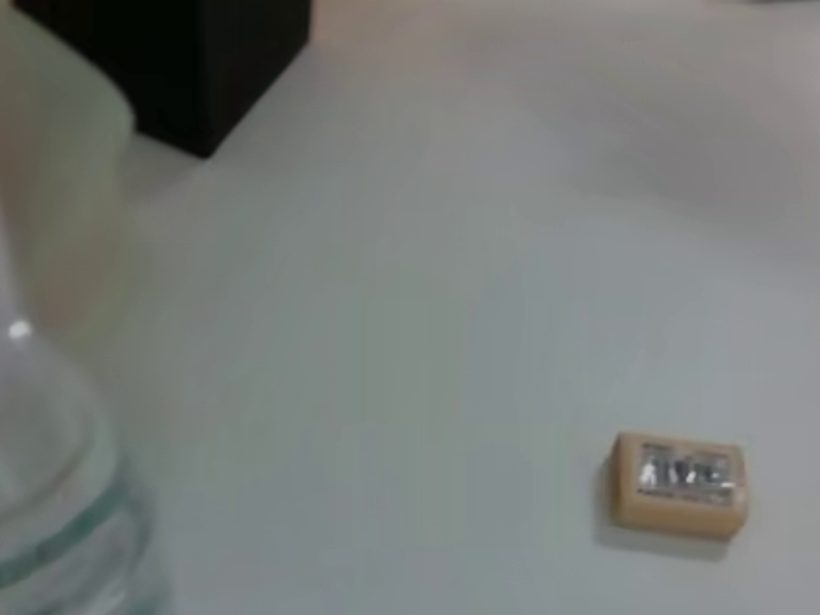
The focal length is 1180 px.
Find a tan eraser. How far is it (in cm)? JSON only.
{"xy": [675, 485], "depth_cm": 30.6}
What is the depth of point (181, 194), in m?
0.370
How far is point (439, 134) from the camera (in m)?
0.391
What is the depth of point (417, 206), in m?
0.372
